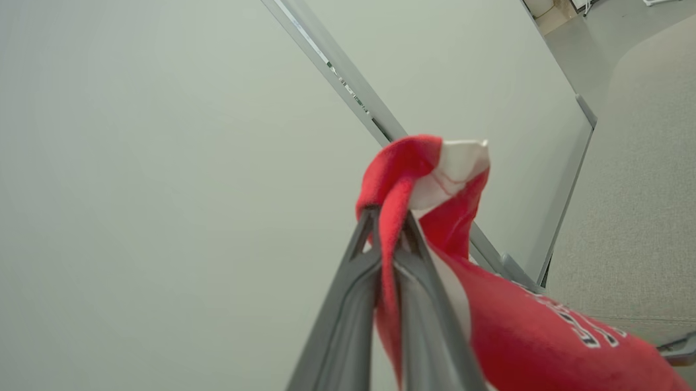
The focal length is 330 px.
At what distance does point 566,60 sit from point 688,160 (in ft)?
8.860

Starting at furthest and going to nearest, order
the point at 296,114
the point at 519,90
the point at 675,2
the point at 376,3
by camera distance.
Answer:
the point at 675,2 > the point at 519,90 > the point at 376,3 > the point at 296,114

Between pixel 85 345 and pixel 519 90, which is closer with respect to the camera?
pixel 85 345

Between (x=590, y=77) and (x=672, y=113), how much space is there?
1894 mm

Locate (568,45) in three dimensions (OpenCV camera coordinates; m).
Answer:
(2.119, -1.456, 2.858)

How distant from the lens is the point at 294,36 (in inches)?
24.48

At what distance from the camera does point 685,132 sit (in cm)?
51.4

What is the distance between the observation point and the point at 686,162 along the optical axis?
0.467 meters

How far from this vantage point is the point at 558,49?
291.1 cm

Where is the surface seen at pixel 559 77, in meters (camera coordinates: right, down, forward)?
(0.860, -0.482, 1.217)

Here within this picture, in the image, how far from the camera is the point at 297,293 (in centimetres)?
54.5

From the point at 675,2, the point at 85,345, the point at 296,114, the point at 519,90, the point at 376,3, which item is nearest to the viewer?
the point at 85,345

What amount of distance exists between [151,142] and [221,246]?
17.7cm

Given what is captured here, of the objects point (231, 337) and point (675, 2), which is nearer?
point (231, 337)

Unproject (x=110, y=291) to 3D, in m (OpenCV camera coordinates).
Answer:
(-0.297, 0.121, 0.421)

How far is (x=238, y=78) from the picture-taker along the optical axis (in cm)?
55.5

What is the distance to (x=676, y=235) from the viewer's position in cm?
39.9

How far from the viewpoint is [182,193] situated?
0.481 meters

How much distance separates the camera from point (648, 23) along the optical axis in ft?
6.591

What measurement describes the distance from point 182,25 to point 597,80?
2415mm

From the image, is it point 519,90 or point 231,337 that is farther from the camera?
point 519,90

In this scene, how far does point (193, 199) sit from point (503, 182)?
788 millimetres

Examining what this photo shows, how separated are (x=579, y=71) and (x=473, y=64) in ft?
6.495
